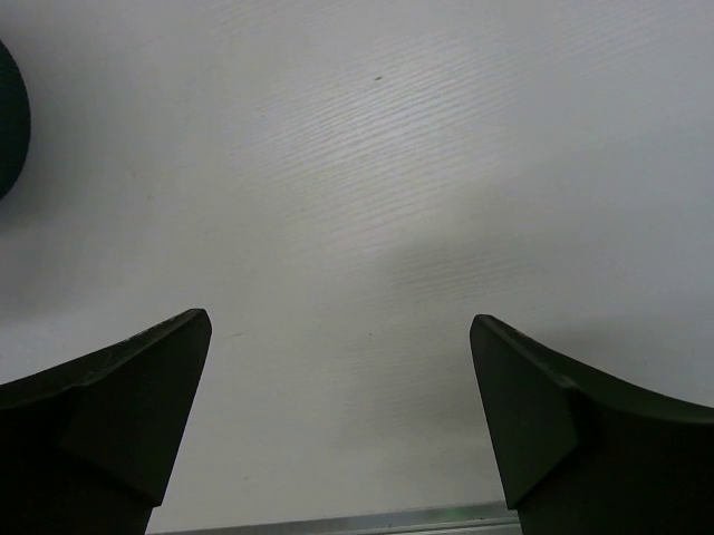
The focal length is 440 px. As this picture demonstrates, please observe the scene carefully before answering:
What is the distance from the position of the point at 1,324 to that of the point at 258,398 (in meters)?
0.260

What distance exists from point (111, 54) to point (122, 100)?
36 mm

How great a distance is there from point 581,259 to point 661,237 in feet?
0.147

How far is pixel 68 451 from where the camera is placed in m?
0.079

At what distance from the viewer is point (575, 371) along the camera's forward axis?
0.304 feet

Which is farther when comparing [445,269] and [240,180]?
[240,180]

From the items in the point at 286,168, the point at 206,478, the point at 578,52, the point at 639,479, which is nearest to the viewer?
the point at 639,479

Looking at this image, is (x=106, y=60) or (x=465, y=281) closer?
(x=465, y=281)

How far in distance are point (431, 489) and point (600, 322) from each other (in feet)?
0.542

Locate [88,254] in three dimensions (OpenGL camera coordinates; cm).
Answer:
(-22.3, 1.6, -35.9)

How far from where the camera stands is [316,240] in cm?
30.9

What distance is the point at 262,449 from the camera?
343 millimetres

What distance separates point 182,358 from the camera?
0.129 meters

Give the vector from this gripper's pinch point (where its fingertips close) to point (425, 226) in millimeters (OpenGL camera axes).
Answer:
(51, 48, -139)

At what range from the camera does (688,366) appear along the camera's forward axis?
0.857ft

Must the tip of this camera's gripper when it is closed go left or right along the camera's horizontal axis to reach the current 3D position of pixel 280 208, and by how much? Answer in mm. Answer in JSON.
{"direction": "left", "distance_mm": 48}

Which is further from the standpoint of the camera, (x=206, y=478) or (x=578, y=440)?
(x=206, y=478)

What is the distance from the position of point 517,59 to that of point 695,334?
197 mm

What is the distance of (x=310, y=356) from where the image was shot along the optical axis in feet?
1.055

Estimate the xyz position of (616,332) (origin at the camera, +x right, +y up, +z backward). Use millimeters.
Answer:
(161, -36, -269)

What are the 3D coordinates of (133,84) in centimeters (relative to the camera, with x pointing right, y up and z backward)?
(-17.0, 14.5, -32.9)

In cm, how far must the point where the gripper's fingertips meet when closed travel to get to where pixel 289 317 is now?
17.8

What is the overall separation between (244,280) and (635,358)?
0.877ft

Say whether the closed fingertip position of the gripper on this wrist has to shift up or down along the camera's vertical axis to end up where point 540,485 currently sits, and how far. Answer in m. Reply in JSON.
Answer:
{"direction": "down", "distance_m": 0.029}

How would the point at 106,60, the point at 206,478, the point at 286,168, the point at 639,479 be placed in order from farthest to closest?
the point at 206,478 > the point at 106,60 > the point at 286,168 > the point at 639,479

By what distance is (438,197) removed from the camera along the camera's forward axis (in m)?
0.284

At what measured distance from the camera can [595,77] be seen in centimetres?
25.4
